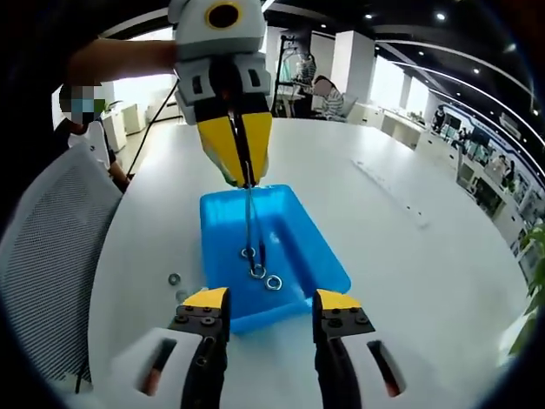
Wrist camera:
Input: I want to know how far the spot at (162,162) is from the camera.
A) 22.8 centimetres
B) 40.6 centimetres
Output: B) 40.6 centimetres
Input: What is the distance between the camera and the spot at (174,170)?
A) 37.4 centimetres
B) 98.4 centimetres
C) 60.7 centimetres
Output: A) 37.4 centimetres
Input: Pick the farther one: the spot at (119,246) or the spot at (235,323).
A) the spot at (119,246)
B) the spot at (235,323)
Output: A) the spot at (119,246)
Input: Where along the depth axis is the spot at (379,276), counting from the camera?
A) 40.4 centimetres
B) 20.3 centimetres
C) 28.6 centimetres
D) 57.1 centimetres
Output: B) 20.3 centimetres
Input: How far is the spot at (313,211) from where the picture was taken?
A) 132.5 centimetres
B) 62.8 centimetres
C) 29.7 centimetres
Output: C) 29.7 centimetres
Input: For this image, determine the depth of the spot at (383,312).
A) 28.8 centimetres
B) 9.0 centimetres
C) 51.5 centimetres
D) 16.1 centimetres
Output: D) 16.1 centimetres
